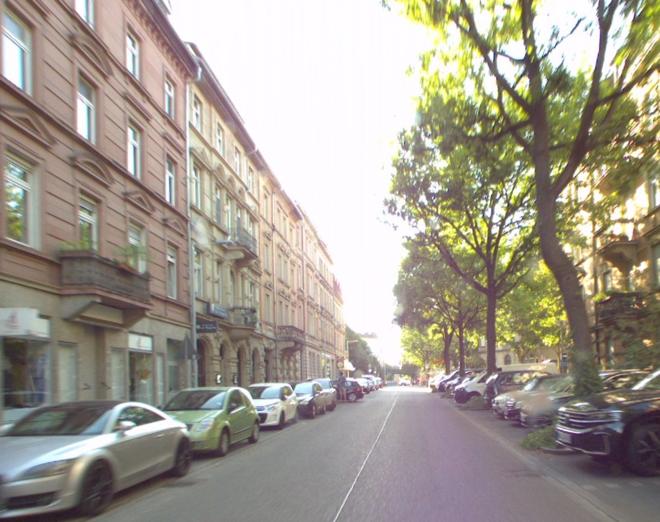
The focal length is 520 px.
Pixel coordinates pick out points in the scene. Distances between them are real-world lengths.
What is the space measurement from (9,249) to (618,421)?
13.7m

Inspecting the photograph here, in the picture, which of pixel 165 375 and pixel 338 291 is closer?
pixel 165 375

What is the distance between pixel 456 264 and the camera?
86.3 feet

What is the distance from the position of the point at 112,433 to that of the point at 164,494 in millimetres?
1094

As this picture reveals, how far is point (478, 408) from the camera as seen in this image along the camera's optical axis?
810 inches

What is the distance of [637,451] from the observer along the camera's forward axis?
6367 mm

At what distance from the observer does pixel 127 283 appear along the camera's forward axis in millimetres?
17074

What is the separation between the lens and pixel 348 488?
679cm

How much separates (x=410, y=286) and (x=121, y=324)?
2199 cm

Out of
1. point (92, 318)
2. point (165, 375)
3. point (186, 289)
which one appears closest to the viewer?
point (92, 318)

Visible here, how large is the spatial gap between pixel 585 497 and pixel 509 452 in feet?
12.2

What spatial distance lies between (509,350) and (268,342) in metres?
42.1

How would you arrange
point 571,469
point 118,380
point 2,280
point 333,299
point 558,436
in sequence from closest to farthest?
point 571,469 < point 558,436 < point 2,280 < point 118,380 < point 333,299

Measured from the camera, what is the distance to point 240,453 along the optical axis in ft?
36.7

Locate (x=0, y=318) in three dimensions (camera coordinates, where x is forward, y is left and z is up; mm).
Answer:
(12699, 7113, -1383)

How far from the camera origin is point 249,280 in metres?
32.5

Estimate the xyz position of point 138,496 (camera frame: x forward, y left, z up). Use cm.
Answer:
(730, 266, -326)

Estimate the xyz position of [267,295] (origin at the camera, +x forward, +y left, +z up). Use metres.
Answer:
(36.83, 4.03, -2.48)

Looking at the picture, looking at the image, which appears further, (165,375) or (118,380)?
(165,375)

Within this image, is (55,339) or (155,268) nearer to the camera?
(55,339)

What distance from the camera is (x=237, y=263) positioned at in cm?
3028

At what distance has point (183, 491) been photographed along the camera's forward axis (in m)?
7.43

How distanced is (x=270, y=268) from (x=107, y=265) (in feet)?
70.2
